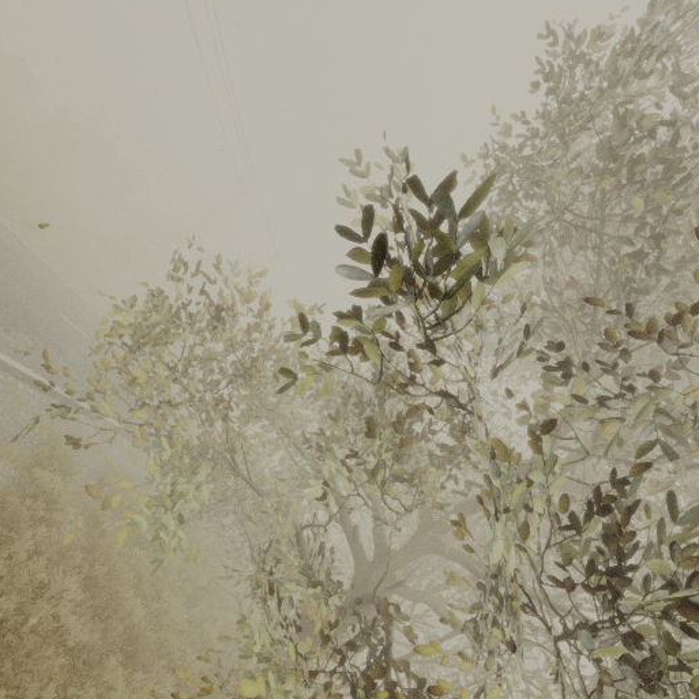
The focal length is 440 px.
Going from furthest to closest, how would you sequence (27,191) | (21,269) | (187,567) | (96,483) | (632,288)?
1. (27,191)
2. (21,269)
3. (187,567)
4. (96,483)
5. (632,288)

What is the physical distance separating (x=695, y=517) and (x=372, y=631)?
11.2ft

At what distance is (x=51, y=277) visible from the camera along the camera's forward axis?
47.3 ft

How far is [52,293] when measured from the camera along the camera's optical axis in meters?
13.2

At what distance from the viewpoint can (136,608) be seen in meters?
6.56

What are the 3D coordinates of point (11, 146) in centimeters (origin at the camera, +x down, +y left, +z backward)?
(-973, 1641, -2174)

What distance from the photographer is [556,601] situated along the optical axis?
20.9 feet

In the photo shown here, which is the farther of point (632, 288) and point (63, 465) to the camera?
point (63, 465)

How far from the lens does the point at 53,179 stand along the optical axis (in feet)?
91.5

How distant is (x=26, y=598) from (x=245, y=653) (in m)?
3.16

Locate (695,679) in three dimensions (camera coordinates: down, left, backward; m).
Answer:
(1.54, -1.61, -1.94)

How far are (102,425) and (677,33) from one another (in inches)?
482

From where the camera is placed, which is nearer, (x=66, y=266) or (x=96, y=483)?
(x=96, y=483)

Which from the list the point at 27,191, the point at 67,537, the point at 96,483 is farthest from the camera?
the point at 27,191

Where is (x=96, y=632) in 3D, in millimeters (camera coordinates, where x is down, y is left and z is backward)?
(3848, 3429, -5566)

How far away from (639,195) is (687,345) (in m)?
2.13

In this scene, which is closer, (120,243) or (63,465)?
(63,465)

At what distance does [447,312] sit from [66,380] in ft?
35.5

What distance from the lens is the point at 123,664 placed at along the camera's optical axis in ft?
20.5

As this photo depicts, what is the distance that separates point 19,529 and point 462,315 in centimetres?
614

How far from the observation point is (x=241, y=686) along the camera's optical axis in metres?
3.03

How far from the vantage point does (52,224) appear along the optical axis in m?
20.2

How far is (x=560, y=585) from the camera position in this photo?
99.5 inches
